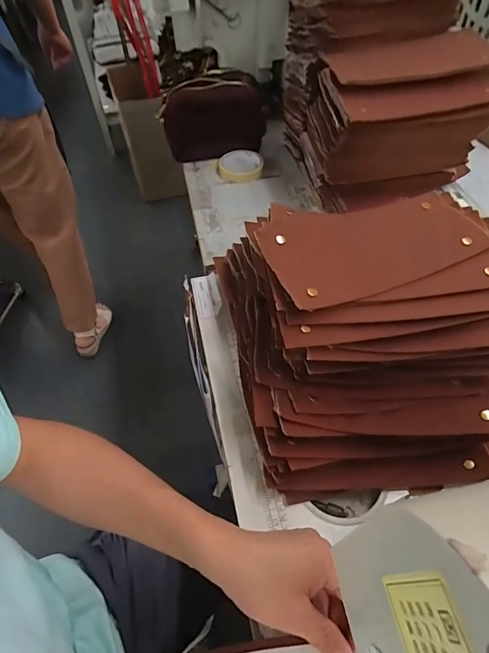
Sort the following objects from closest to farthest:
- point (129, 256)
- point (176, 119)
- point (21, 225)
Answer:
1. point (176, 119)
2. point (21, 225)
3. point (129, 256)

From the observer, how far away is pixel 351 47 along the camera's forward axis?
59.6cm

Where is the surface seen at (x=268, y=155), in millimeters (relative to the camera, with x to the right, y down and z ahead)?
(49, -349, 793)

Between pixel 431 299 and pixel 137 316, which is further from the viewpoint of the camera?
pixel 137 316

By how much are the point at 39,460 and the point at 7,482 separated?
0.03 metres

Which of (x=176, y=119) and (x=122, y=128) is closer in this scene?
(x=176, y=119)

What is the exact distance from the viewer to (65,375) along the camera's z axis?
1518mm

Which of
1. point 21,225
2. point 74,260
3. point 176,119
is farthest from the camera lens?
point 74,260

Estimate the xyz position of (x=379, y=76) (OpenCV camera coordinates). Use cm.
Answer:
(19.9, -36.7, 57.0)

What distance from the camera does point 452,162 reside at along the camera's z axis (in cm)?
64.3

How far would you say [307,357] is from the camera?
0.39 metres

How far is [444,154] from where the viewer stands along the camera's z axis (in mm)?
627

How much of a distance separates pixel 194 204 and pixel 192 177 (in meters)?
0.08

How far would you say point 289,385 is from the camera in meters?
0.43

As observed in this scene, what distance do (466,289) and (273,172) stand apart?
47.9cm

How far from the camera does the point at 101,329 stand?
130.9cm

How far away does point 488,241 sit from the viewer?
43.1cm

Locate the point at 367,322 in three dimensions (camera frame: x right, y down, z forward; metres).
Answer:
(0.128, -0.004, 0.402)

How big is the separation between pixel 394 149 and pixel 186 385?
1.22 m

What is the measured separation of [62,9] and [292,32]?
131.3cm

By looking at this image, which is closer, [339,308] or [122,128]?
[339,308]

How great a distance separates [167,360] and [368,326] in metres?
1.27

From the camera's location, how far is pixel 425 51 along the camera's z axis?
1.930ft
